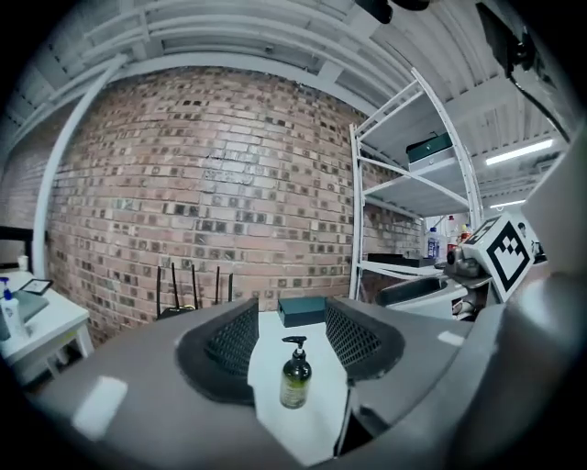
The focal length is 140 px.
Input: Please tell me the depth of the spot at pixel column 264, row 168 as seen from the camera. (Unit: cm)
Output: Roughly 65.7 centimetres from the viewpoint.
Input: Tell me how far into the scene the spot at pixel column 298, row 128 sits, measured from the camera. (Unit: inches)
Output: It's roughly 29.0 inches from the lens.
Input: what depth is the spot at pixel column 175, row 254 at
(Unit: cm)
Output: The camera is 50.3 centimetres from the spot at pixel column 175, row 254.
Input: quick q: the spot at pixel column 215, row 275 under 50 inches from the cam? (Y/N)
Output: Y
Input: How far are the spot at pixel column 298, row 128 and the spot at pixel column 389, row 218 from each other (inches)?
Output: approx 36.2 inches
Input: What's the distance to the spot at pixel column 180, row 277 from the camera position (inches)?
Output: The spot at pixel column 180, row 277 sits about 19.8 inches away.
